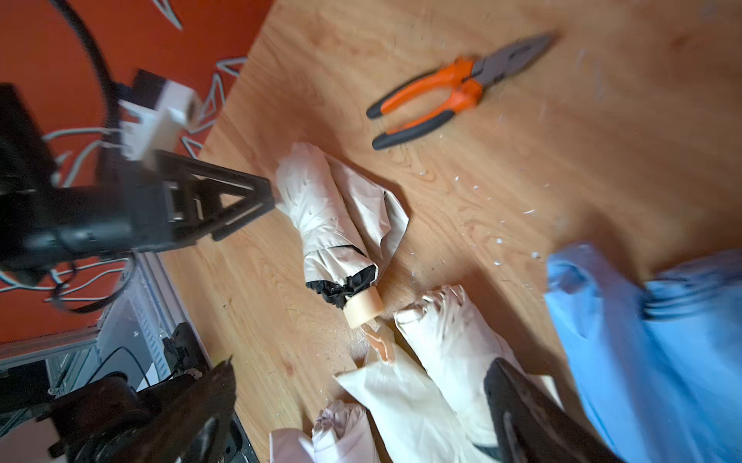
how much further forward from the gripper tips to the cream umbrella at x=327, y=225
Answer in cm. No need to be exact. Looks like 16 centimeters.
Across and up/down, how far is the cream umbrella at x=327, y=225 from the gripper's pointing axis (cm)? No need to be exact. Go 4 centimeters to the left and 2 centimeters down.
